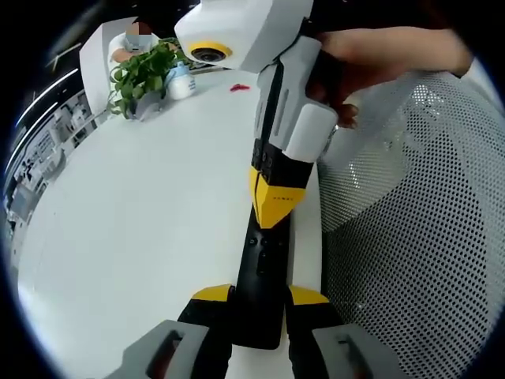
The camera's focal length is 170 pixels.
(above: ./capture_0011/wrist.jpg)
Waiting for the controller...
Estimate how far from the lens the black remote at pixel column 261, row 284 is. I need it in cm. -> Roughly 10.2 cm from the viewpoint.
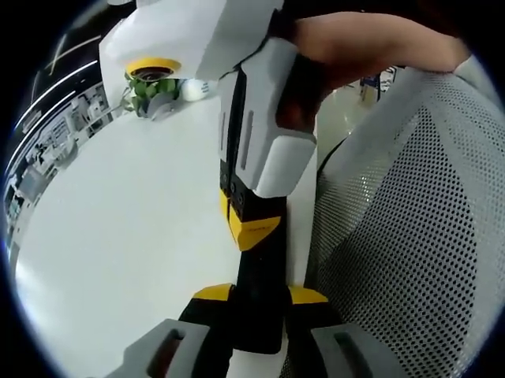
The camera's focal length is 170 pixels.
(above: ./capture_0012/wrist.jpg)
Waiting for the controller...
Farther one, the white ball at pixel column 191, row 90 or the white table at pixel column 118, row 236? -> The white ball, it's more distant.
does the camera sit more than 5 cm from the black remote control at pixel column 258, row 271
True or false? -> True.
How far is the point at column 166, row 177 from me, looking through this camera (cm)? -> The point at column 166, row 177 sits about 20.3 cm away.
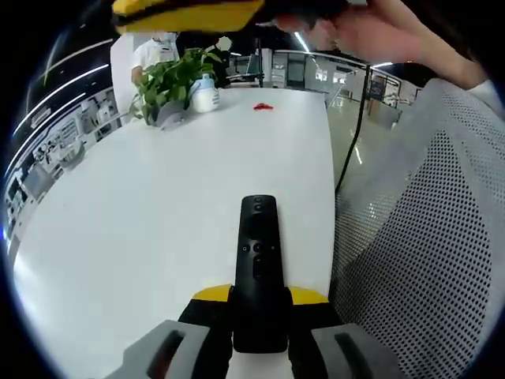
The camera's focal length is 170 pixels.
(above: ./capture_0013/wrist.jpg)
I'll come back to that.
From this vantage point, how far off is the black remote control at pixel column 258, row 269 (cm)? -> The depth is 10.2 cm.
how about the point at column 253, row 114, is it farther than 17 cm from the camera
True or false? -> True.
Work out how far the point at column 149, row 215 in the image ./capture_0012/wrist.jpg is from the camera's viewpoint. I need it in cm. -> Around 16.4 cm.
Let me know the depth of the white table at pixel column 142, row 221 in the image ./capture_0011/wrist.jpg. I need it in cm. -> Roughly 16.4 cm from the viewpoint.
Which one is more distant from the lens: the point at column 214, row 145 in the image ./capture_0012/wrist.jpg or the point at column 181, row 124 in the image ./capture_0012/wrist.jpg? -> I'd go with the point at column 181, row 124 in the image ./capture_0012/wrist.jpg.
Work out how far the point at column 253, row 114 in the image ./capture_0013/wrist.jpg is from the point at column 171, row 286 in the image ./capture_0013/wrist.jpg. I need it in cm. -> Roughly 39.5 cm.
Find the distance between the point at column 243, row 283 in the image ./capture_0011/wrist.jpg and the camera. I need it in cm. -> Approximately 11.0 cm.
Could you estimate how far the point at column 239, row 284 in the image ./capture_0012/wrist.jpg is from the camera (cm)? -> About 10.2 cm.
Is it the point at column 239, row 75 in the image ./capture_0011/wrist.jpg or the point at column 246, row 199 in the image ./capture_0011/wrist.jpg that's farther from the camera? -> The point at column 239, row 75 in the image ./capture_0011/wrist.jpg is farther.
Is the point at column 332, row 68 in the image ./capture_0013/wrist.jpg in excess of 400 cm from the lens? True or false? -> False.
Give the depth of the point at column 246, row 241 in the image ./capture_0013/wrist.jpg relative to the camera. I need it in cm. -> Roughly 12.0 cm.
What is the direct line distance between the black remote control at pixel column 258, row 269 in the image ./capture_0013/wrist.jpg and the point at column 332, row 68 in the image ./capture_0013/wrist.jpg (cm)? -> Close to 395.7 cm.
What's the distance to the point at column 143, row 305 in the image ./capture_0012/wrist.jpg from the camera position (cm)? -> Somewhere near 10.2 cm.
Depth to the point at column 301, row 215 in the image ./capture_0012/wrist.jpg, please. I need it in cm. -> Its depth is about 16.5 cm.
